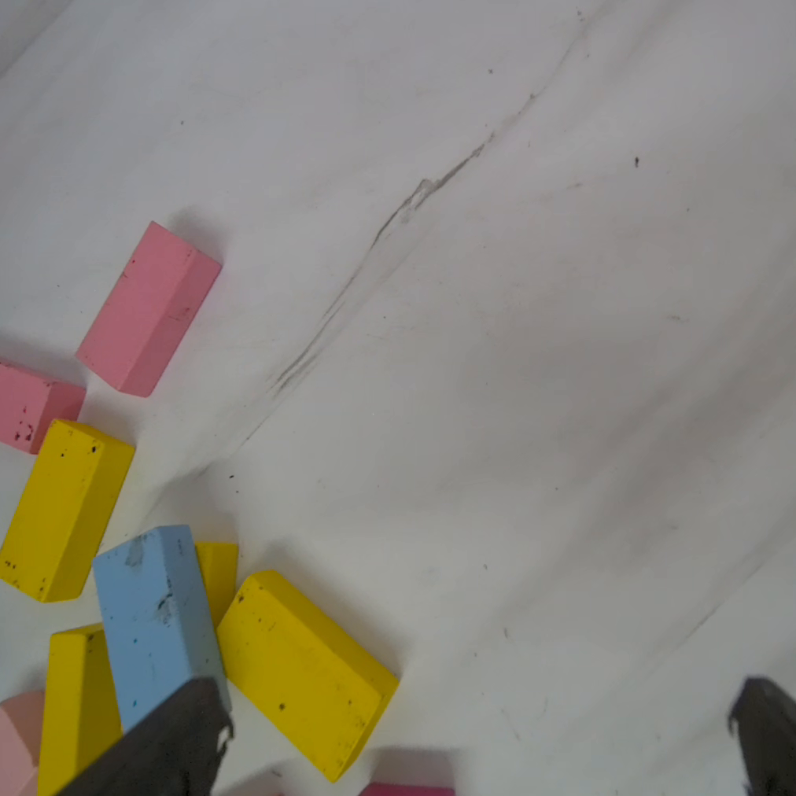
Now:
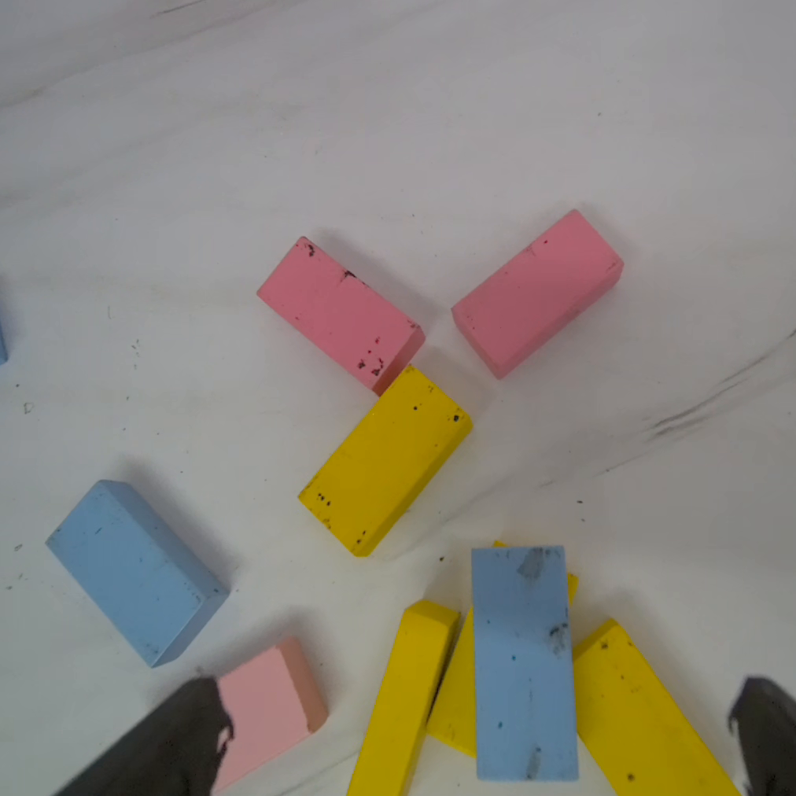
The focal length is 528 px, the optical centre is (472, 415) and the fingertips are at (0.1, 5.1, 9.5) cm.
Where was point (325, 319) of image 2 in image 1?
out of view
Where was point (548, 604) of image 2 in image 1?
[153, 582]
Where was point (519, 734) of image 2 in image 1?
[148, 704]
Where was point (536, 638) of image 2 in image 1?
[149, 616]
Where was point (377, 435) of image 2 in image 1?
[39, 491]
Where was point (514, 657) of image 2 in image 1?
[135, 640]
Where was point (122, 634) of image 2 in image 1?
out of view
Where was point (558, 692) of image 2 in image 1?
[172, 655]
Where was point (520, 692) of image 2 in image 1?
[145, 668]
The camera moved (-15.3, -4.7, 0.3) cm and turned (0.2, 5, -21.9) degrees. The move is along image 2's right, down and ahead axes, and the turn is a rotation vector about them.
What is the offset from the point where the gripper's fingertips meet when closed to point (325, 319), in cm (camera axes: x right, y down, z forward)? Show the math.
In image 1: out of view, so can't triangulate
Depth by eye: about 20.1 cm
Right of the camera: about -5.6 cm
Down from the camera: about -3.4 cm
From the fingertips = (right, down, depth) - fingertips = (-5.6, -3.4, 20.1) - (0.1, 5.1, 9.5) = (-5.7, -8.5, 10.6) cm
Between the fingers? no
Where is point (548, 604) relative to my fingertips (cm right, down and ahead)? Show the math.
In image 1: (153, 582)
Lens distortion: small
With the camera's turn undone = (153, 582) rotated by (-0.2, -5, 21.9) degrees = (44, 446)
Parallax in x = 44 - 548 = -504 px
Pixels from centre = 44 - 472 = -428 px
Depth = (focal length * move right - pixels from centre * move ahead) / parallax = (528 * (-15.3) - (-428) * 0.3) / (-504) = (-8078.4 - (-128.4)) / (-504) = -7950 / (-504) = 15.8 cm
Right of the camera: about 2.3 cm
Down from the camera: about 5.3 cm
From the fingertips = (right, down, depth) - fingertips = (2.3, 5.3, 15.8) - (0.1, 5.1, 9.5) = (2.2, 0.2, 6.3) cm
Between the fingers? no
